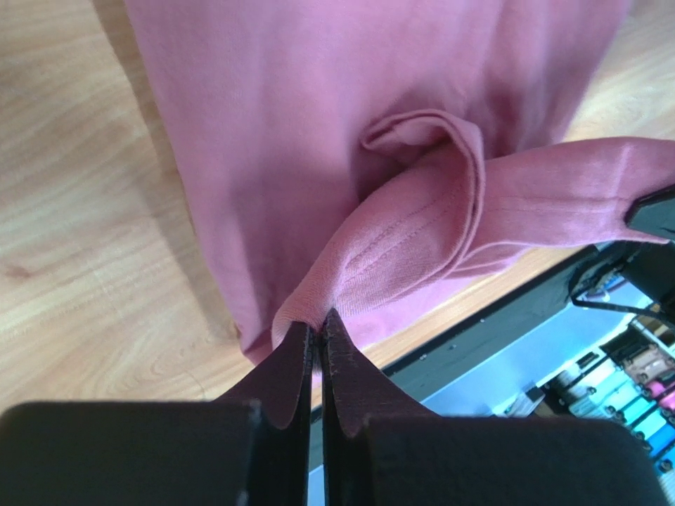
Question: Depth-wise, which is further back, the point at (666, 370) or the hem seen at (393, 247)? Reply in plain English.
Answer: I think the point at (666, 370).

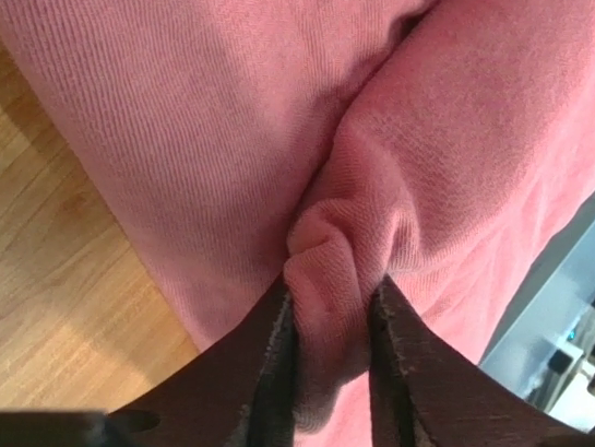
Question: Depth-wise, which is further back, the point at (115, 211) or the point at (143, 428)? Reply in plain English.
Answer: I think the point at (115, 211).

